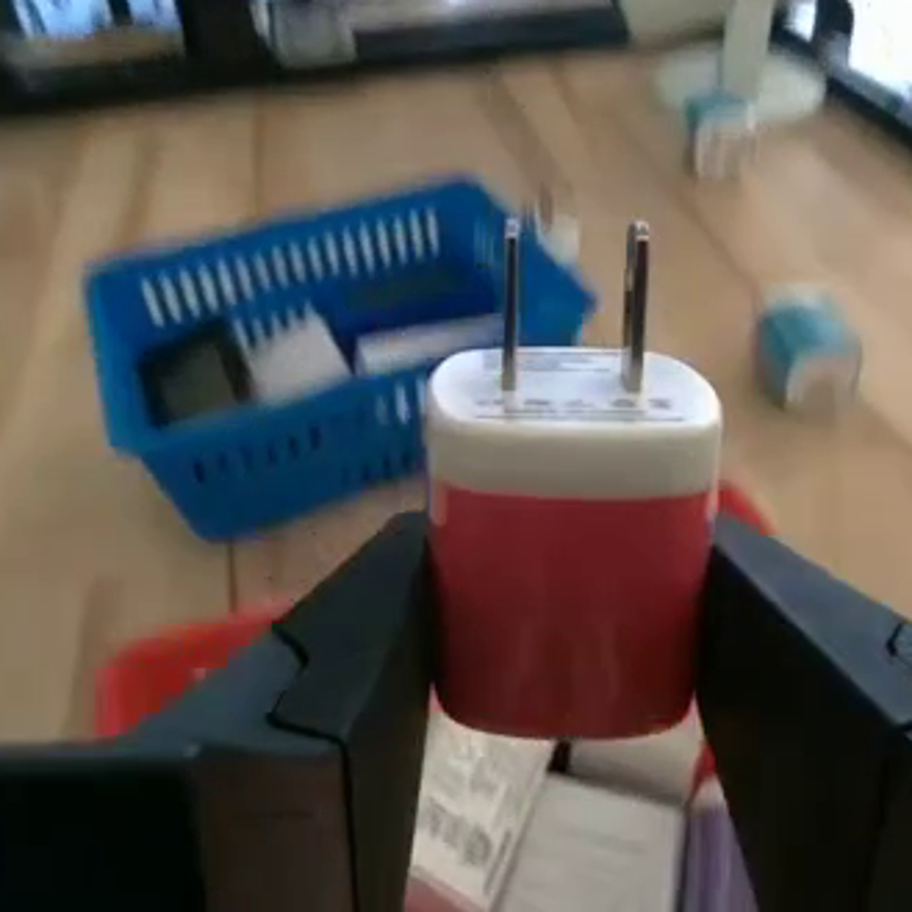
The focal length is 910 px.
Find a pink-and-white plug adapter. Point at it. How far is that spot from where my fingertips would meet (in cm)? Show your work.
Where the fingertips would meet: at (576, 558), depth ≈ 10.9 cm
Pink-and-white plug adapter: at (572, 539), depth ≈ 8.8 cm
Forward = object depth − fingertip depth = 8.8 − 10.9 = -2.1 cm
Right of the fingertips ≈ -0.2 cm
Down from the fingertips ≈ -0.5 cm
Straight-line distance = √(forward² + right² + down²) = √((-2.1)² + (-0.2)² + (-0.5)²) = 2.2 cm
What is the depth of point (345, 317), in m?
0.349
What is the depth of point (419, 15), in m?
0.661
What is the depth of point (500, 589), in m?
0.090
